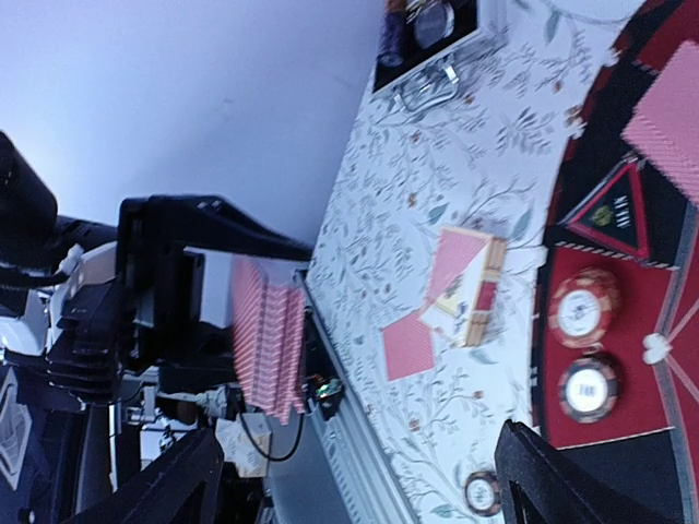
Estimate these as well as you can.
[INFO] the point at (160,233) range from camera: 16.9 centimeters
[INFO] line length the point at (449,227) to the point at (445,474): 22.3 centimeters
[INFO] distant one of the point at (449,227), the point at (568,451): The point at (449,227)
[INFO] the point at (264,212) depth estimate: 67.5 centimeters
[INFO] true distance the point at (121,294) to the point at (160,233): 4.3 centimeters
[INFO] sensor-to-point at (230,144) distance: 59.0 centimeters
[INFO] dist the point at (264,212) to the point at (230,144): 14.4 centimeters
